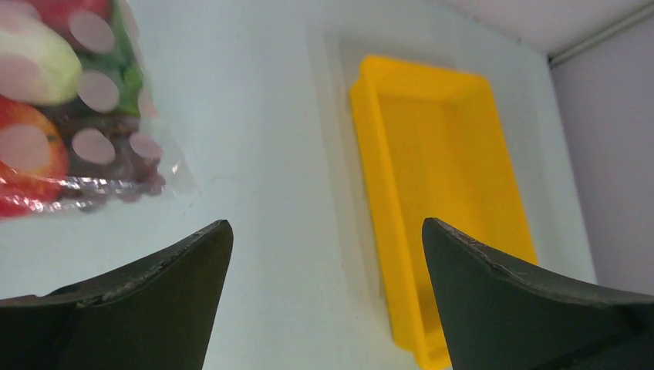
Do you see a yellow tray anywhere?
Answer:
Yes
